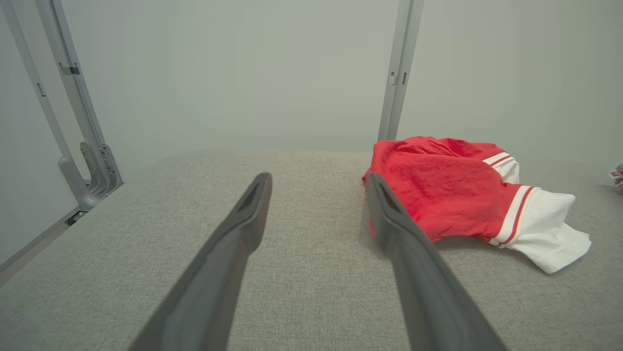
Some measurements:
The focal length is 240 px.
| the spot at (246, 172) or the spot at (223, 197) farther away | spot at (246, 172) |
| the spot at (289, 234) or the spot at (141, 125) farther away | spot at (141, 125) |
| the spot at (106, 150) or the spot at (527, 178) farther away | spot at (106, 150) |
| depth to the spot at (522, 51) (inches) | 28 |
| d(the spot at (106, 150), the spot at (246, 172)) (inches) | 31 |
